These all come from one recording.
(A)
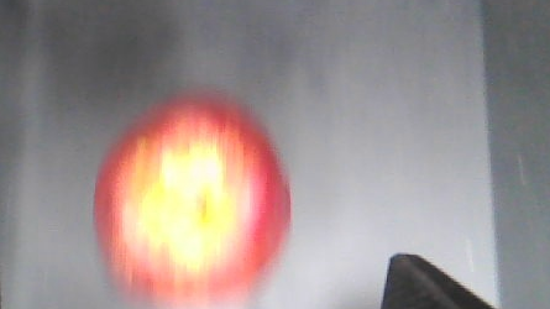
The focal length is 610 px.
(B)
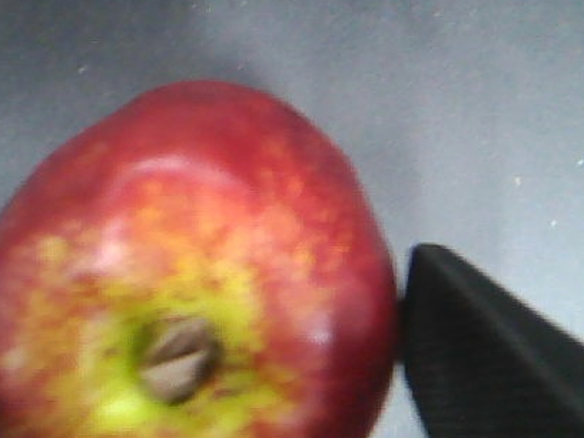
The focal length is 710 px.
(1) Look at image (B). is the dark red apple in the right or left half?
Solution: left
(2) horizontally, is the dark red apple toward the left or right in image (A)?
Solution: left
